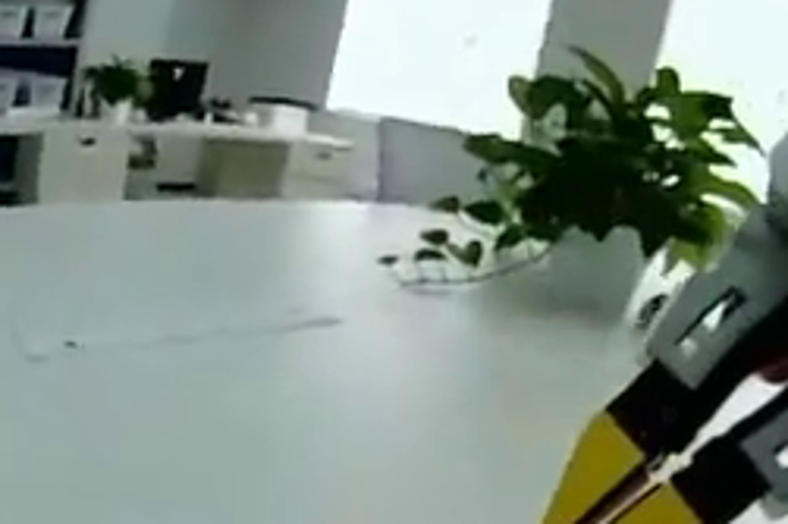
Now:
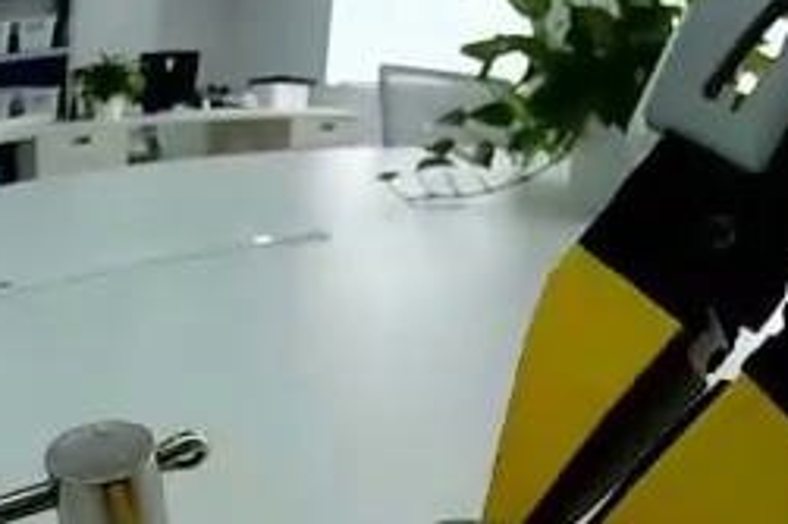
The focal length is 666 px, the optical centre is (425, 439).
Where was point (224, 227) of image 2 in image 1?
[249, 300]
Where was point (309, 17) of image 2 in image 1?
[317, 41]
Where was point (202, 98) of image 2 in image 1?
[205, 111]
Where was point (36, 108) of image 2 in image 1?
[41, 97]
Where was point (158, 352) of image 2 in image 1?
[220, 434]
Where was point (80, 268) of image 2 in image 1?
[134, 332]
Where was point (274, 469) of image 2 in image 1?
out of view
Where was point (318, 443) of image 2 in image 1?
out of view
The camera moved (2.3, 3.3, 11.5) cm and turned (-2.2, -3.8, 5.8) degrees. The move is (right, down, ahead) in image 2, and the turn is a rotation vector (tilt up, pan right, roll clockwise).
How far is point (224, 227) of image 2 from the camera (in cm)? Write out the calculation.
Match in image 1: (249, 300)
Lens distortion: too large to triangulate
Depth by eye: about 52.3 cm
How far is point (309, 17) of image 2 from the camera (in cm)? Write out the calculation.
Match in image 1: (317, 41)
Lens distortion: too large to triangulate
Depth by eye: about 406.0 cm
